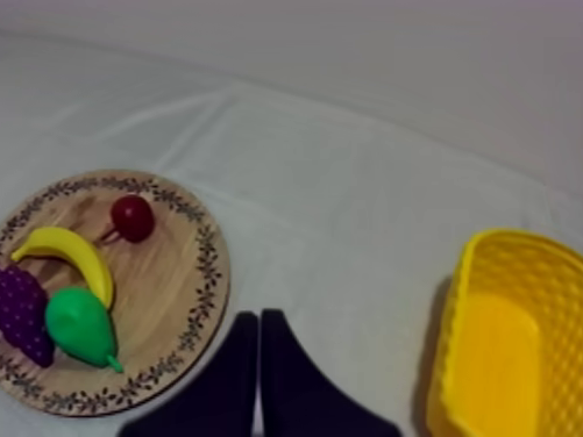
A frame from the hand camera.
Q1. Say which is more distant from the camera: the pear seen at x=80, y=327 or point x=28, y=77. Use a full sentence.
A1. Given the pear seen at x=80, y=327 and point x=28, y=77, the farther one from the lens is point x=28, y=77.

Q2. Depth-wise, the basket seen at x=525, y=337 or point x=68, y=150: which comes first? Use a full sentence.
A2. Between the basket seen at x=525, y=337 and point x=68, y=150, the one closer to the camera is the basket seen at x=525, y=337.

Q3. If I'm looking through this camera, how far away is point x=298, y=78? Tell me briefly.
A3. From the lens, point x=298, y=78 is about 64 cm away.

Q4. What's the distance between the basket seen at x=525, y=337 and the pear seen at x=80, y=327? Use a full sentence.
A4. The distance from the basket seen at x=525, y=337 to the pear seen at x=80, y=327 is 45 cm.

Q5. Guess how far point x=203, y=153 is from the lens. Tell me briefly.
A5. Point x=203, y=153 sits 57 cm from the camera.

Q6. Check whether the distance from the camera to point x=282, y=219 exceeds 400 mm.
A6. yes

